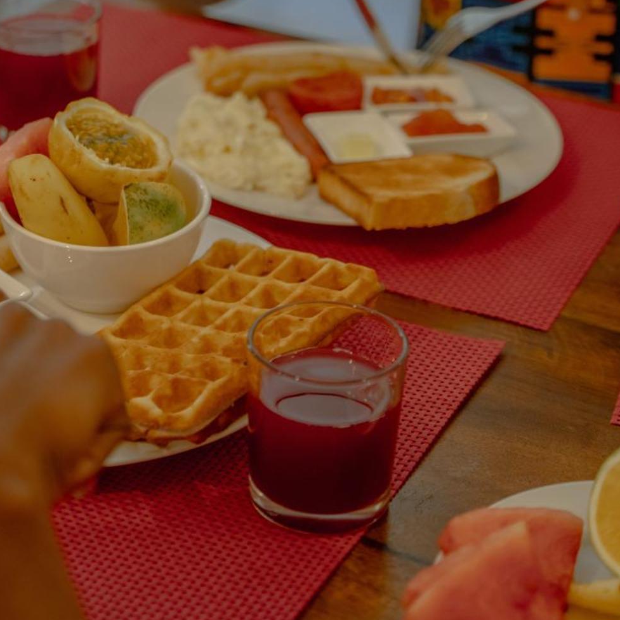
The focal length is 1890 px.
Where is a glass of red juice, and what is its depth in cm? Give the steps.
Location: (323, 415)
Edge pixels: (315, 530), (330, 304)
Size in the image = √((330 - 315)² + (530 - 304)²) = 226 px
True size ≈ 10.5 cm
Depth = focal length · true size / size in the image = 1890 · 10.5 / 226 = 87.8 cm
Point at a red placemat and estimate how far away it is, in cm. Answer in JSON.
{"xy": [506, 238], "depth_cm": 114.3}
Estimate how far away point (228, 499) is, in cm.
90.3
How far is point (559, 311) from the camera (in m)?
1.064
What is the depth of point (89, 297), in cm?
100.6
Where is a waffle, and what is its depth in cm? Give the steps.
Location: (215, 325)
Edge pixels: (124, 391), (365, 267)
Size in the image = √((365 - 124)² + (391 - 267)²) = 271 px
True size ≈ 14.0 cm
Depth = focal length · true size / size in the image = 1890 · 14.0 / 271 = 97.6 cm
